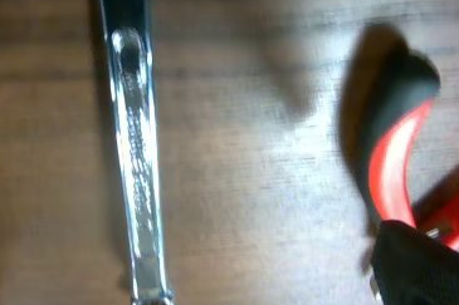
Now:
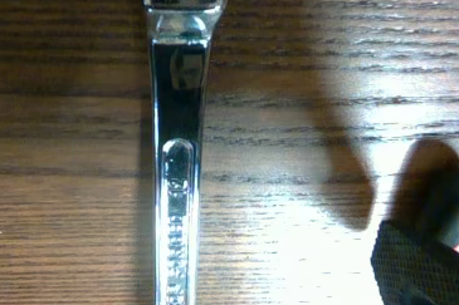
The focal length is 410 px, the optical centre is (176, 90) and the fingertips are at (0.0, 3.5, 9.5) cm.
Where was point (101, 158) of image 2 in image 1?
[56, 61]
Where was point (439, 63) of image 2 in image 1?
out of view
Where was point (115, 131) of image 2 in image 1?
[66, 32]
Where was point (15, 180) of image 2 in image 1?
out of view
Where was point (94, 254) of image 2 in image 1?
[63, 156]
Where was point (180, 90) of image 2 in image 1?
out of view
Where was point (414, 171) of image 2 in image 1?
[361, 55]
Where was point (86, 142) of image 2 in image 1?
[39, 45]
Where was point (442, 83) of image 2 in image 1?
out of view
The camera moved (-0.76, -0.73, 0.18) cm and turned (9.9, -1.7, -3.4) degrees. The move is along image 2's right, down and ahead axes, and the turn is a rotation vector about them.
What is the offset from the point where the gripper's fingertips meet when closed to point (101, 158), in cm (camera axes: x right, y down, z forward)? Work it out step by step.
Match in image 1: (56, 61)
Lens distortion: small
With the camera's turn undone = (56, 61) rotated by (-9.9, 1.7, 3.4) degrees = (69, 125)
Parallax in y = 125 - 158 = -33 px
Pixels from centre = 125 - 90 = 35 px
Depth = (focal length * move down - pixels from centre * move ahead) / parallax = (410 * (-0.73) - 35 * 0.18) / (-33) = (-299.3 - 6.3) / (-33) = -305.6 / (-33) = 9.3 cm
Right of the camera = (x - centre x) * depth / focal length = (101 - 176) * 9.3 / 410 = -1.7 cm
Down from the camera = (y - centre y) * depth / focal length = (158 - 90) * 9.3 / 410 = 1.5 cm
From the fingertips = (right, down, depth) - fingertips = (-1.7, 1.5, 9.3) - (0.0, 3.5, 9.5) = (-1.7, -2.0, -0.2) cm
Between the fingers? no
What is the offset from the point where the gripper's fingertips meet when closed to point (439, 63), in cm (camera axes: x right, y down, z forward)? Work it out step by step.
Match in image 1: out of view, so can't triangulate
Depth ~ 8.4 cm
Right of the camera = (x - centre x) * depth / focal length = (439 - 176) * 8.4 / 410 = 5.4 cm
Down from the camera = (y - centre y) * depth / focal length = (63 - 90) * 8.4 / 410 = -0.6 cm
From the fingertips = (right, down, depth) - fingertips = (5.4, -0.6, 8.4) - (0.0, 3.5, 9.5) = (5.4, -4.1, -1.1) cm
Between the fingers? no
